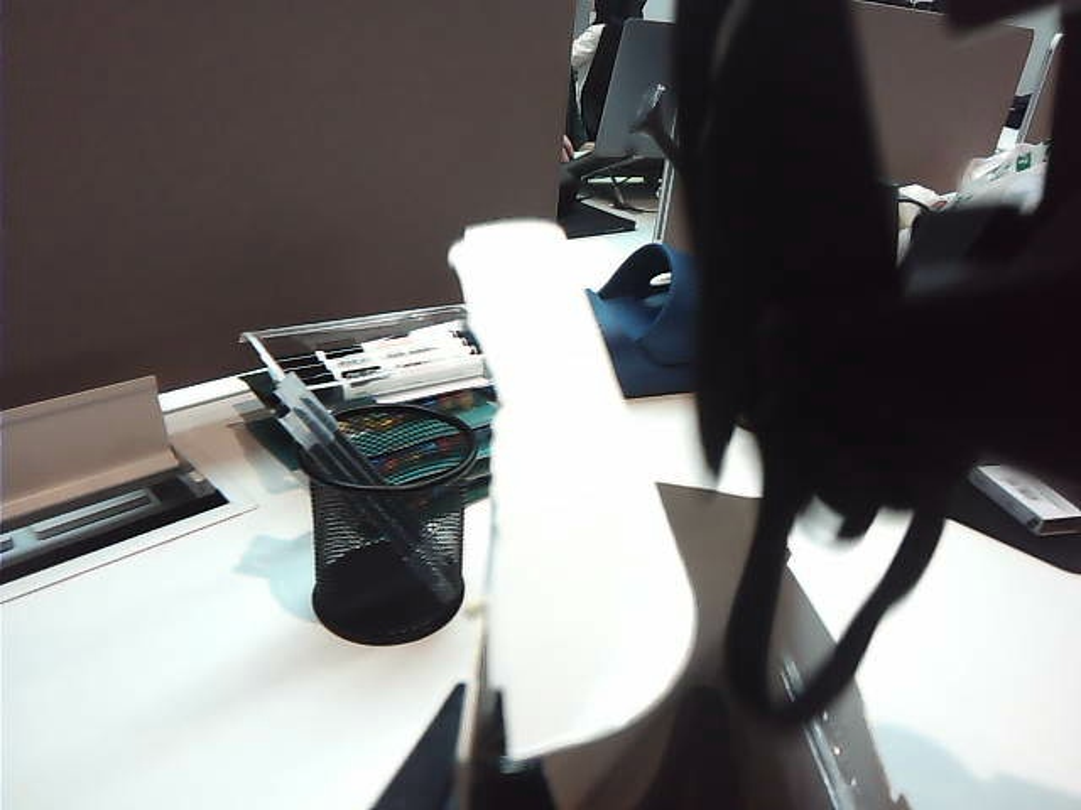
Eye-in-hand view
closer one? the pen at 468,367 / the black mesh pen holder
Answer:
black mesh pen holder
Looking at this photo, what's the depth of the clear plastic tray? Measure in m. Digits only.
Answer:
0.553
